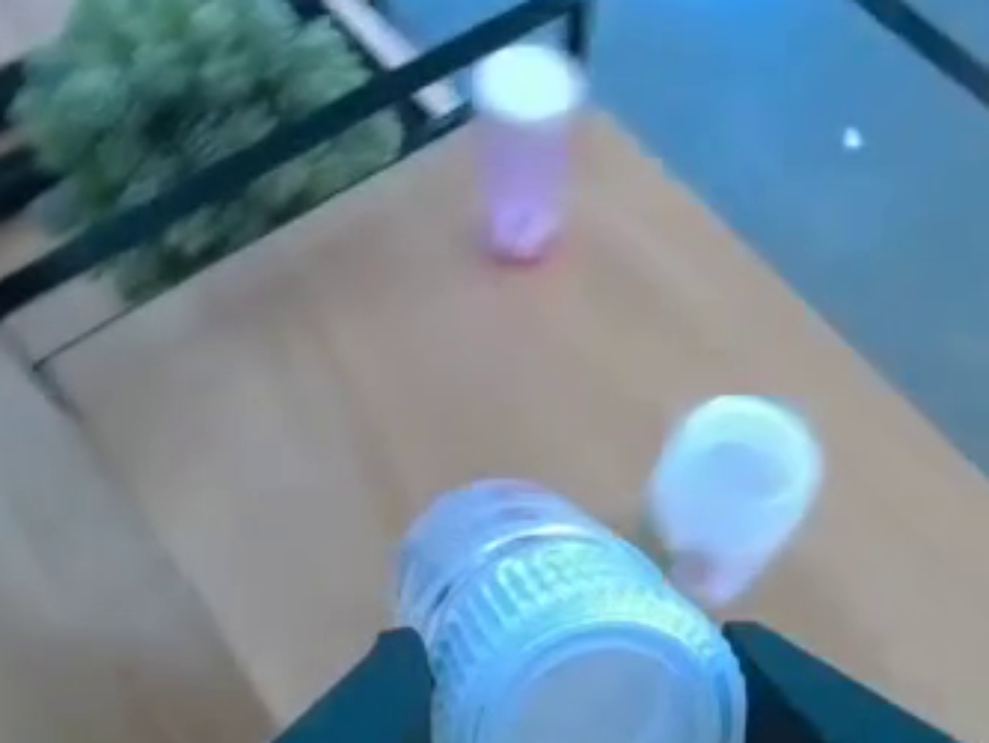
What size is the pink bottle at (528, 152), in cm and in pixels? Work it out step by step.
Real size ≈ 6.0 cm
Opposite edges: (528, 46), (528, 260)
Size in the image = 260 − 46 = 214 px
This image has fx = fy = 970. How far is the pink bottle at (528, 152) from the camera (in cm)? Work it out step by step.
Depth = focal length × real size ÷ size in the image = 970 × 6.0 ÷ 214 = 27.2 cm
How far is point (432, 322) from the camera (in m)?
0.283
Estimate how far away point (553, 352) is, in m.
0.280
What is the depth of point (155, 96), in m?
0.342
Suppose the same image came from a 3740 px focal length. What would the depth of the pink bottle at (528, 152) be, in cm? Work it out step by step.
Depth = focal length × real size ÷ size in the image = 3740 × 6.0 ÷ 214 = 104.9 cm
